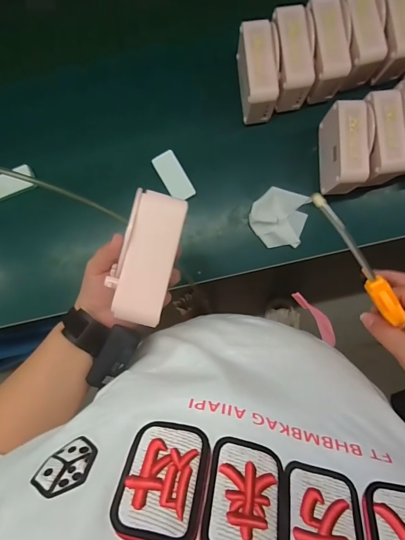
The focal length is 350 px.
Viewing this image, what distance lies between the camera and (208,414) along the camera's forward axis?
203 mm

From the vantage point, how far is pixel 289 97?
0.56 m

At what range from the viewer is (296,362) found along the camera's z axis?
1.016ft

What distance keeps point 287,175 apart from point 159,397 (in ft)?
1.65

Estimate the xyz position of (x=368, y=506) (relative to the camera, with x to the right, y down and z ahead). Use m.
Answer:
(0.087, 0.124, 0.180)

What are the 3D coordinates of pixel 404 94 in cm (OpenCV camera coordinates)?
(30.1, -26.1, 51.4)

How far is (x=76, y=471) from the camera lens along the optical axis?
0.578 feet

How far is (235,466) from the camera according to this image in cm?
18.1

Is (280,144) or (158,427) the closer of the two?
(158,427)

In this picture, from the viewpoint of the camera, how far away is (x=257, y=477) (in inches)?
7.09

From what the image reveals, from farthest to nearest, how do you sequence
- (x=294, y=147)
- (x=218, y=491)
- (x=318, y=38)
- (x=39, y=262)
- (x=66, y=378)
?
(x=39, y=262) > (x=294, y=147) > (x=318, y=38) > (x=66, y=378) > (x=218, y=491)

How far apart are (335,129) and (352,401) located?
0.42 metres

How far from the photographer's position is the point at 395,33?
51.6 centimetres

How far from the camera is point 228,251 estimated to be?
0.62 m

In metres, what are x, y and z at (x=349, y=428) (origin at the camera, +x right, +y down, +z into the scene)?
(0.094, 0.102, 0.222)

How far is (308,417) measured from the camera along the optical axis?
8.90 inches

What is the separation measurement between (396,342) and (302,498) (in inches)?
8.74

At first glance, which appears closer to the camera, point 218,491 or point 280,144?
point 218,491

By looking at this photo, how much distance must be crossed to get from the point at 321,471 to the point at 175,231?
0.722 feet

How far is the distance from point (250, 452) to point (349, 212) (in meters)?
0.53

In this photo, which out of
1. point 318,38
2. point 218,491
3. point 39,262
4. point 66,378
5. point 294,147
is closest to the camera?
point 218,491

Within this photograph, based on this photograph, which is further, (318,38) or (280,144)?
(280,144)

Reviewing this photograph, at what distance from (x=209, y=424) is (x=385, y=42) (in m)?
0.60
